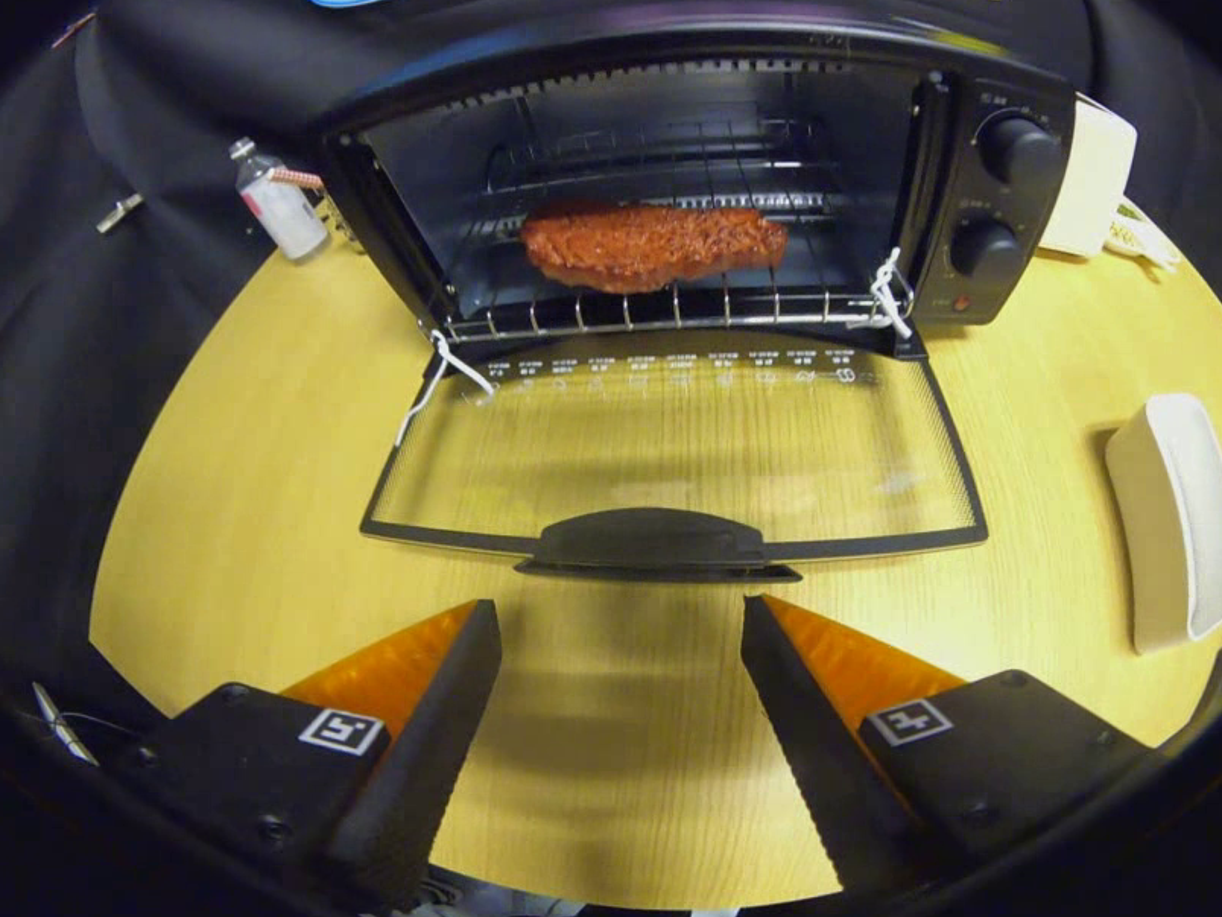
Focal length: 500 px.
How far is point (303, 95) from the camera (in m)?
0.487
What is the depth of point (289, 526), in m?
0.287
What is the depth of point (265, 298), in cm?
47.6
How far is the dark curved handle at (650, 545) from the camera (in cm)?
23.0
